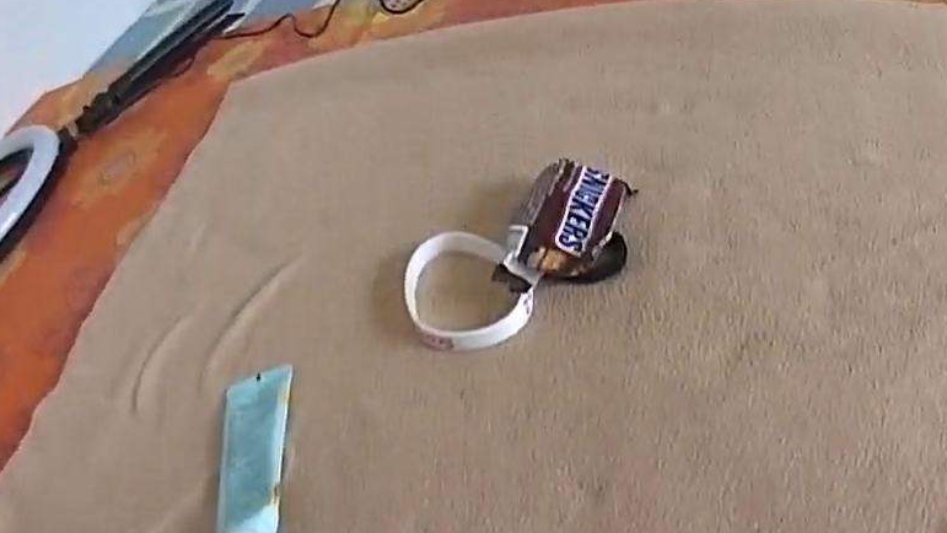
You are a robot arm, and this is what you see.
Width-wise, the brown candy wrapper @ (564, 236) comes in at five centimetres.
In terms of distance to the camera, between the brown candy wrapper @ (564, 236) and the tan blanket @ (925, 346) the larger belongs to the brown candy wrapper.
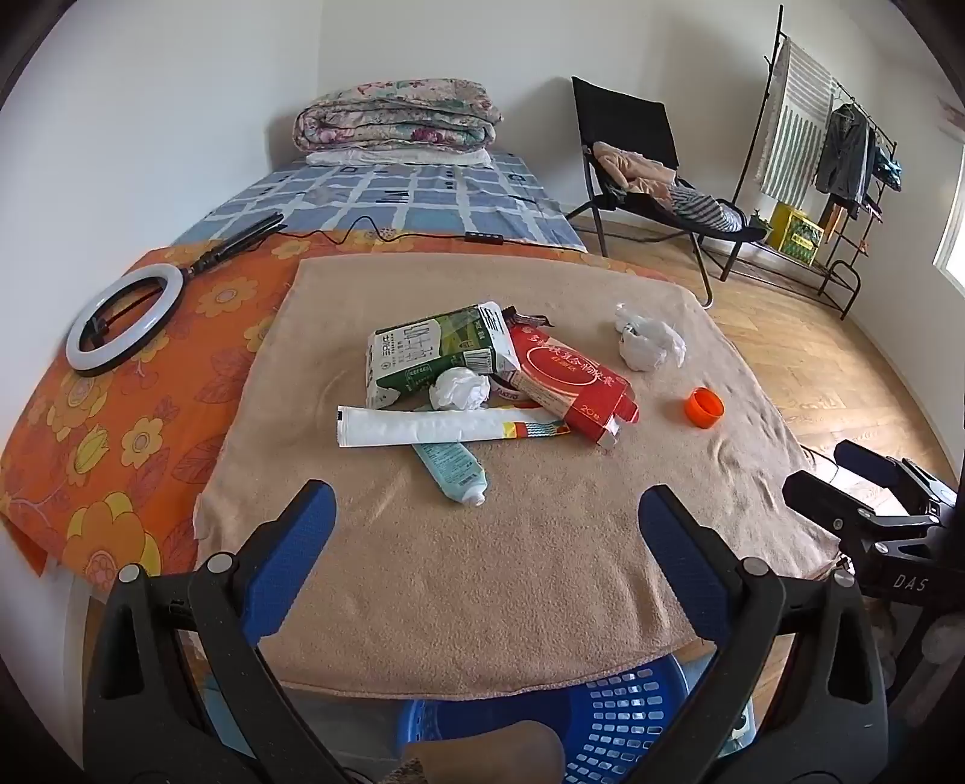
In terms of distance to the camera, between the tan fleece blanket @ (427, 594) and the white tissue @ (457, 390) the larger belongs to the white tissue.
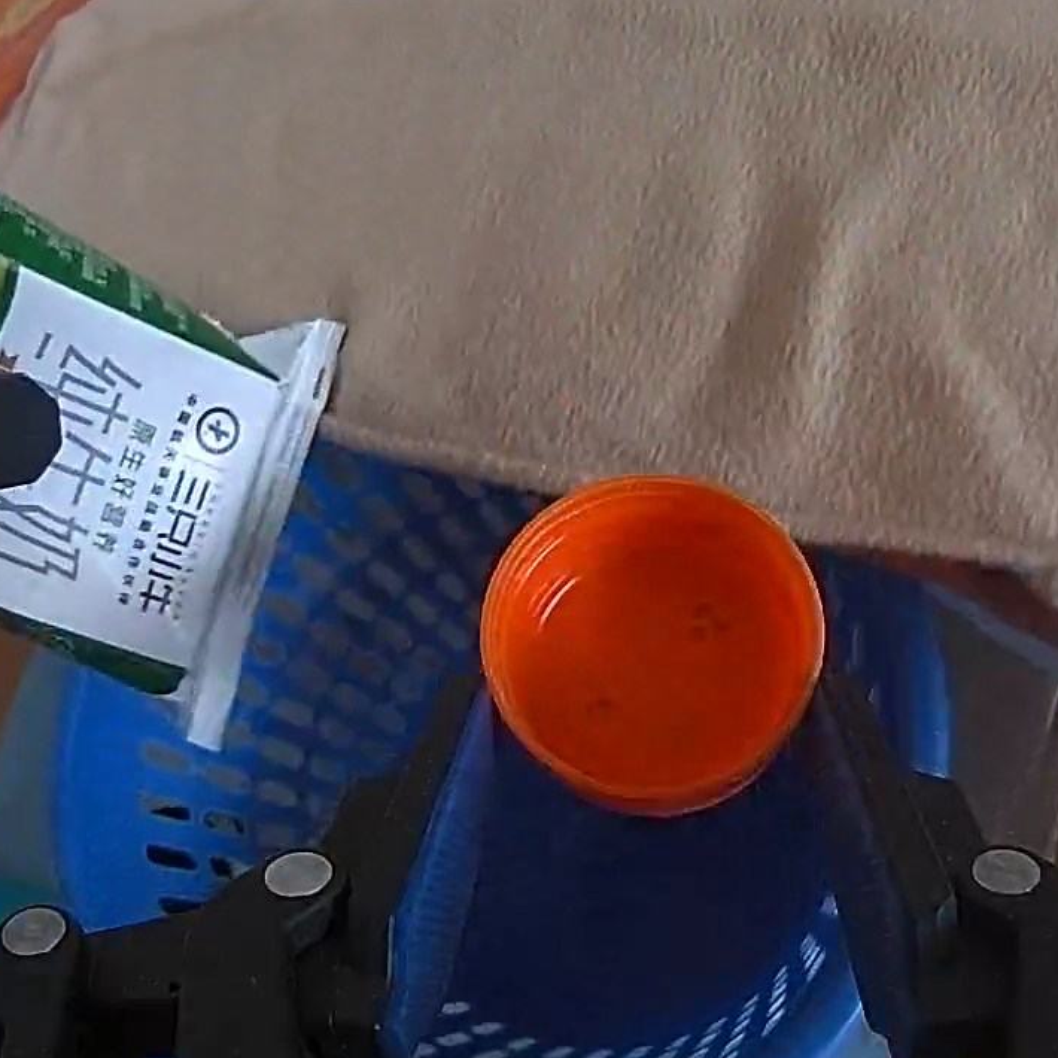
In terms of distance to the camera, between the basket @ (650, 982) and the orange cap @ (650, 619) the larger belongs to the basket.
